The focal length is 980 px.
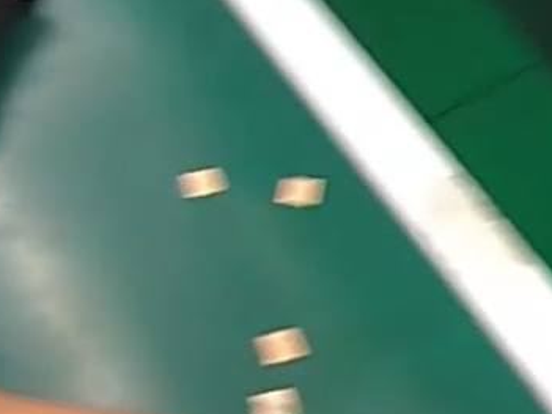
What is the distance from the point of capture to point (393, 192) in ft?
1.781

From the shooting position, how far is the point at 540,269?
53.0 cm

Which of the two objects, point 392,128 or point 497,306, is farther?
point 392,128

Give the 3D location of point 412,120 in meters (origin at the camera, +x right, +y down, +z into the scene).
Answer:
(0.080, -0.050, 0.573)

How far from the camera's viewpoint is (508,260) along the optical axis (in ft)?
1.737

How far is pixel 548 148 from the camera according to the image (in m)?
0.578

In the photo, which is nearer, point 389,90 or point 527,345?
point 527,345

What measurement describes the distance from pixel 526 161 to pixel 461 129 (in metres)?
0.041

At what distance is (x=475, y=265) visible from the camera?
1.726 feet

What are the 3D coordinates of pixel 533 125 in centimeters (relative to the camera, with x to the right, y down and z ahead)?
(15.3, -4.8, 58.6)

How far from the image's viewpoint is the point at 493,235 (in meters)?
0.537

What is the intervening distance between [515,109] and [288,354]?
0.696ft

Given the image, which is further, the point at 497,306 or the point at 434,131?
the point at 434,131

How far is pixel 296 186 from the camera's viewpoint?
0.540 metres

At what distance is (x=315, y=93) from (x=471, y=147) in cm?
9.6

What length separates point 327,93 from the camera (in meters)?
0.567

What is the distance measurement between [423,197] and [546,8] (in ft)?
1.894

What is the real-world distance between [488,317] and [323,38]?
19.7 centimetres

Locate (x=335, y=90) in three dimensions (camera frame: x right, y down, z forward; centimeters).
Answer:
(3.5, -6.7, 57.1)

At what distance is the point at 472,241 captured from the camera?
1.749 ft

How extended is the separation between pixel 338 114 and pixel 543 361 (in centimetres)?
17.6
